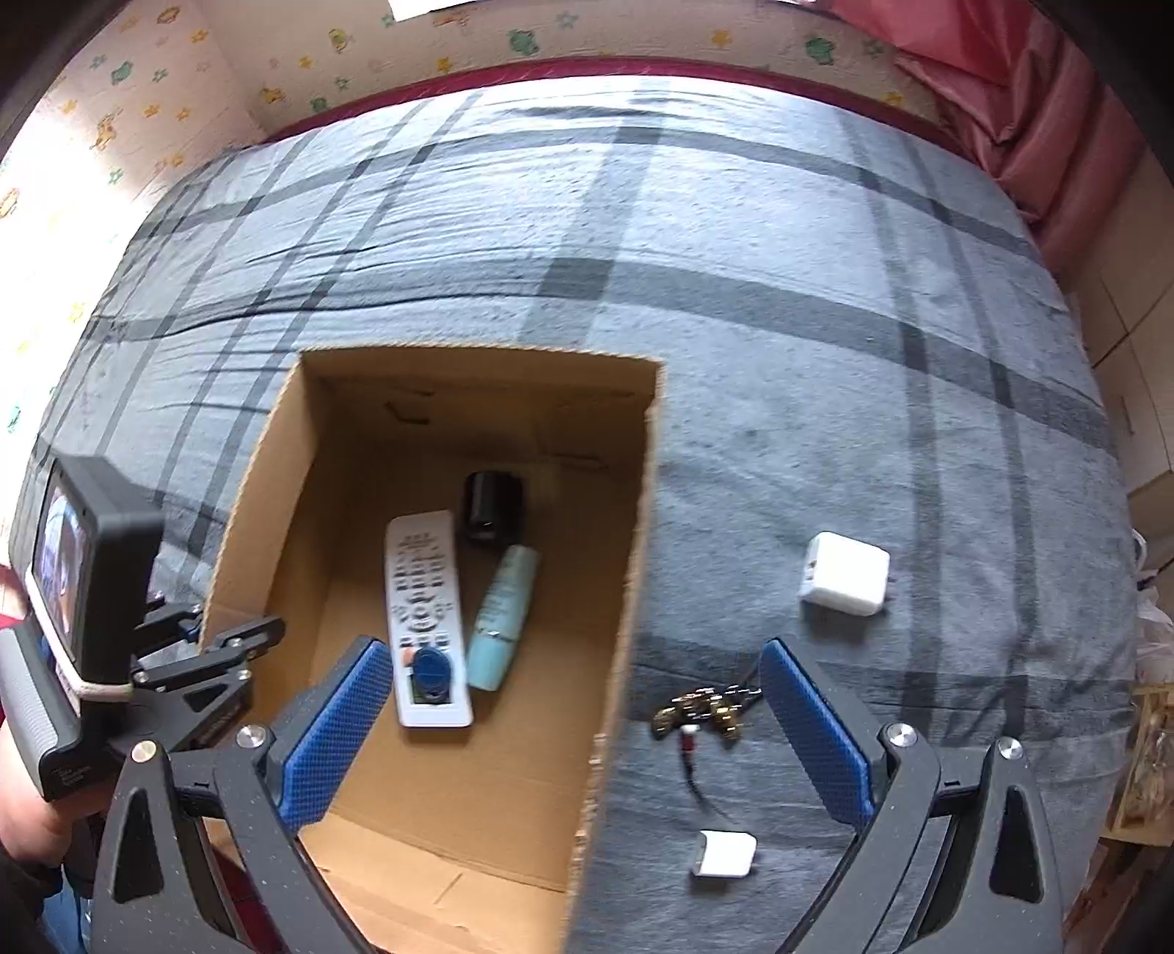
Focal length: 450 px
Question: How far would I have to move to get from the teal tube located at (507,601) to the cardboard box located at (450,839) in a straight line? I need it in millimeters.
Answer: Around 167 mm

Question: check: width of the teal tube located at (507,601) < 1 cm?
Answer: No

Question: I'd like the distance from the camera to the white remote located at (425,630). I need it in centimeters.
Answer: Around 25.4 cm

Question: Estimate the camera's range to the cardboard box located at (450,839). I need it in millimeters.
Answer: Around 225 mm

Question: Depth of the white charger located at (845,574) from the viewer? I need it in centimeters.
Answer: Around 23.6 cm

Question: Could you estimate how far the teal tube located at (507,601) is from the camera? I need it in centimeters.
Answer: Around 25.2 cm

